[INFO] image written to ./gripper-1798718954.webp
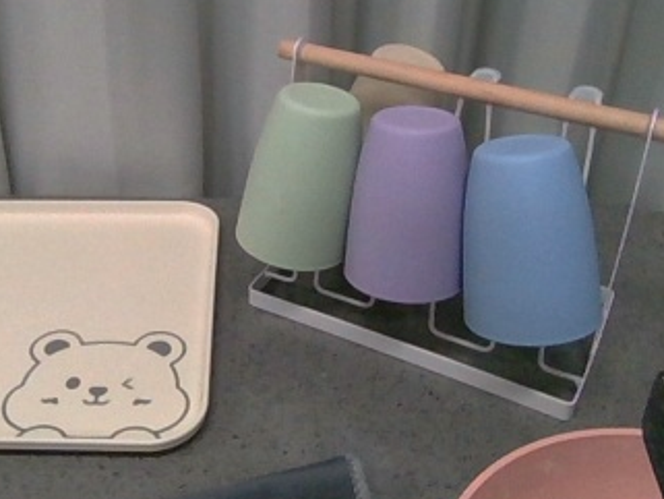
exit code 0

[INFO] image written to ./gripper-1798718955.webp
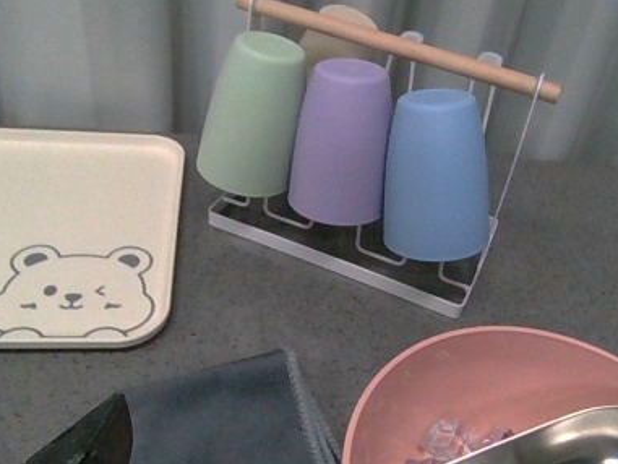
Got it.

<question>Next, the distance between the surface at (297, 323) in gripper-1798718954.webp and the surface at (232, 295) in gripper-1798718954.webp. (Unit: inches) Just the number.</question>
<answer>2.3</answer>
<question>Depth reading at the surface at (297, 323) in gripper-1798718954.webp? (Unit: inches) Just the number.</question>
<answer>23.1</answer>
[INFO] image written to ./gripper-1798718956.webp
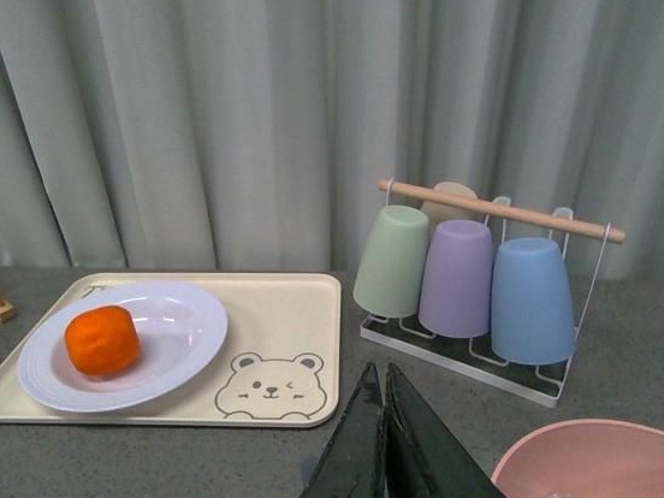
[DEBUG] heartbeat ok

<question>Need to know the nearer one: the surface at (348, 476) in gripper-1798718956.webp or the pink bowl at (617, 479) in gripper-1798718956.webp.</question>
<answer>surface at (348, 476) in gripper-1798718956.webp</answer>
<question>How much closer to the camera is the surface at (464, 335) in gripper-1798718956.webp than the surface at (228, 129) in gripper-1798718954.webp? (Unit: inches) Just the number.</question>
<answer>9.3</answer>
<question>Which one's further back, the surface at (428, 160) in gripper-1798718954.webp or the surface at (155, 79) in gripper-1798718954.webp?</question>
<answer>surface at (155, 79) in gripper-1798718954.webp</answer>
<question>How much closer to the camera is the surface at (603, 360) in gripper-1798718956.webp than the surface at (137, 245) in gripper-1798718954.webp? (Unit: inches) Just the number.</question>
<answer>4.4</answer>
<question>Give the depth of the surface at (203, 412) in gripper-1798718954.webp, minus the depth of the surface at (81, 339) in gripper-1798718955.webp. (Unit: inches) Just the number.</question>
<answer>2.6</answer>
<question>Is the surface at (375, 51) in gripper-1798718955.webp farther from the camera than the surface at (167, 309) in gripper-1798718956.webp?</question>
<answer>No.</answer>
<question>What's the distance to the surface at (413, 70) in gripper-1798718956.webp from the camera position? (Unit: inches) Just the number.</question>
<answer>24.1</answer>
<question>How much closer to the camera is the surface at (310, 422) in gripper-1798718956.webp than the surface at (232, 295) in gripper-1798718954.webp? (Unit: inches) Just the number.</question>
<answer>6.4</answer>
